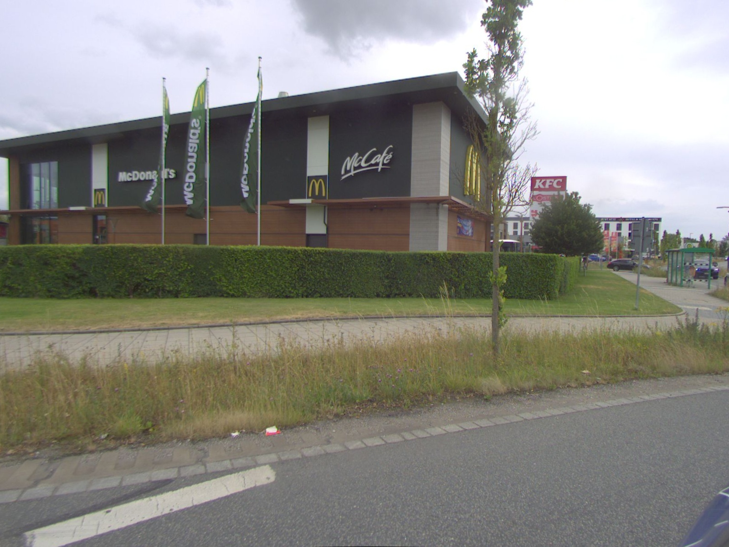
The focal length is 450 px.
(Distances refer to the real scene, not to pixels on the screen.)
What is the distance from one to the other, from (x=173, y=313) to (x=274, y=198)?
17019 millimetres

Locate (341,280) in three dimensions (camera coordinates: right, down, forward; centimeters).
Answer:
(-76, 22, 1510)

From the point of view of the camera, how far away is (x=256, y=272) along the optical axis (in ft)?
46.9

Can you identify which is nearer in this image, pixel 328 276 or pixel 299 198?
pixel 328 276

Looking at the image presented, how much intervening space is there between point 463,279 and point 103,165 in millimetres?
29275

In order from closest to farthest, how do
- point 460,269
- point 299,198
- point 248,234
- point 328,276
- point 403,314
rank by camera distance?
point 403,314 < point 328,276 < point 460,269 < point 299,198 < point 248,234

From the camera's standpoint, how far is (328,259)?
48.8ft

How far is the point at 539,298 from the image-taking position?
1676 cm

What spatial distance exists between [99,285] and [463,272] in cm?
1162

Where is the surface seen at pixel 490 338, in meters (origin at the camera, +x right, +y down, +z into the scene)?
(2.04, 1.01, 7.33)

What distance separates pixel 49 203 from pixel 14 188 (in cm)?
483

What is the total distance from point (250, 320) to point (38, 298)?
7.76 meters

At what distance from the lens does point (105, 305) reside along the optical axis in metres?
11.6

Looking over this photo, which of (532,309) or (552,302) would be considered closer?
(532,309)

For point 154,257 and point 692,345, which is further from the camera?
point 154,257

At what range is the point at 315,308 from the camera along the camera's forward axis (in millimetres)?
11137

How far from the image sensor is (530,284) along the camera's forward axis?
16752 millimetres

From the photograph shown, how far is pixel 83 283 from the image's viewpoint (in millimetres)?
13444

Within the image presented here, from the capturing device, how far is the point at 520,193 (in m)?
6.59

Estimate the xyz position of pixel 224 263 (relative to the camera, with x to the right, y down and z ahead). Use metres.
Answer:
(-4.32, -0.31, 14.04)

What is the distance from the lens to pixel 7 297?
12.7 m

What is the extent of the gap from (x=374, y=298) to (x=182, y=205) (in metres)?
17.8

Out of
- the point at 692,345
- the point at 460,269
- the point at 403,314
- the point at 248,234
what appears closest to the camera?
the point at 692,345
